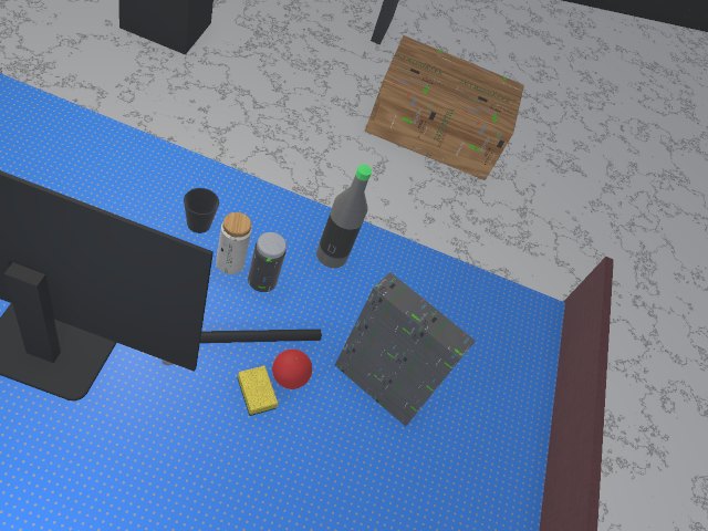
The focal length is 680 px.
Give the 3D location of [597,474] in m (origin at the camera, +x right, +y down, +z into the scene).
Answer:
(0.447, 0.383, 1.242)

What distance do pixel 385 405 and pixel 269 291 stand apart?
36.1 cm

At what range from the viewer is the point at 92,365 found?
1305 millimetres

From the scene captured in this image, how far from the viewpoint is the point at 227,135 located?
2613 millimetres

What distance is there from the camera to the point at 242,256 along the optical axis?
1468mm

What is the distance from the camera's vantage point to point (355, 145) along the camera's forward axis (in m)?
2.76

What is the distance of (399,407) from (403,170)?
5.008 ft

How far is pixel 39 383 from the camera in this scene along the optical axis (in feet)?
4.13

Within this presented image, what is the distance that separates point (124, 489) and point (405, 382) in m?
0.55

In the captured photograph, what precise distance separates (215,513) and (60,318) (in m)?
0.45

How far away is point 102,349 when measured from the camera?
4.362 feet

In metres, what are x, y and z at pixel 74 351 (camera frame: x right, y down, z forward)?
(-0.542, 0.166, 1.313)

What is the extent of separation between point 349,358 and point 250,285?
0.935 ft

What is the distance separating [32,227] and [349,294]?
74.1 centimetres

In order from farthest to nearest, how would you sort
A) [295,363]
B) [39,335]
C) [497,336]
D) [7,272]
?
1. [497,336]
2. [295,363]
3. [39,335]
4. [7,272]

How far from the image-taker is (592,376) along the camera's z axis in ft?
4.57

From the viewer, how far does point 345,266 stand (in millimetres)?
1610

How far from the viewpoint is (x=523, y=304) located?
1.68m

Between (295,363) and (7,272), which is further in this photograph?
(295,363)

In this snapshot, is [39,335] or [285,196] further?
[285,196]

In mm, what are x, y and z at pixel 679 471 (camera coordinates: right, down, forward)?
(1084, 687, 2252)

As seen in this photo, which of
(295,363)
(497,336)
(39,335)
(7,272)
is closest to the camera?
(7,272)

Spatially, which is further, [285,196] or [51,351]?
[285,196]
